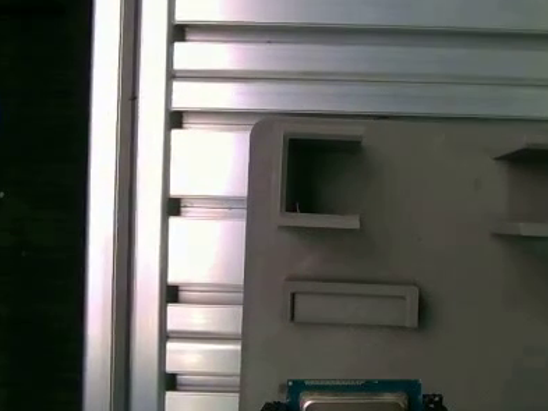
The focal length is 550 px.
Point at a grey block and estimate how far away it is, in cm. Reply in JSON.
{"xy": [347, 304], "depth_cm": 23.4}
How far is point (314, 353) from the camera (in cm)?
24.4
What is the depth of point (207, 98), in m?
0.253
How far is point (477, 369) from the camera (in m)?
0.244
